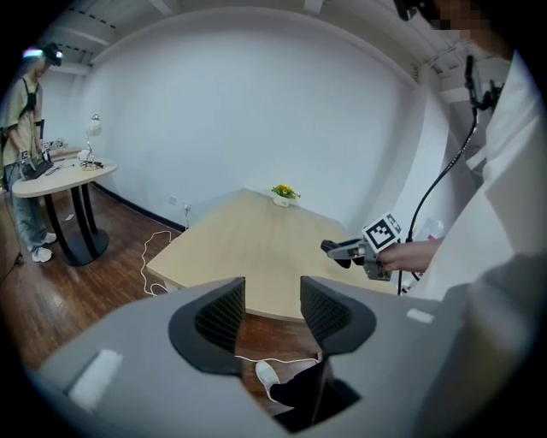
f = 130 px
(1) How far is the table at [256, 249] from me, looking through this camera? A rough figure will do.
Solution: It's 47 cm away.
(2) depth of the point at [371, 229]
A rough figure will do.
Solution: It's 25 cm away.
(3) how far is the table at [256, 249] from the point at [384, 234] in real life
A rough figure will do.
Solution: Roughly 39 cm in a straight line.
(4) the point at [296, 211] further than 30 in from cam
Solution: yes
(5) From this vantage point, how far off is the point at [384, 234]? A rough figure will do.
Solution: Close to 23 cm.
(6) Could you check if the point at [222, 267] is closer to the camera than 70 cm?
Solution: yes
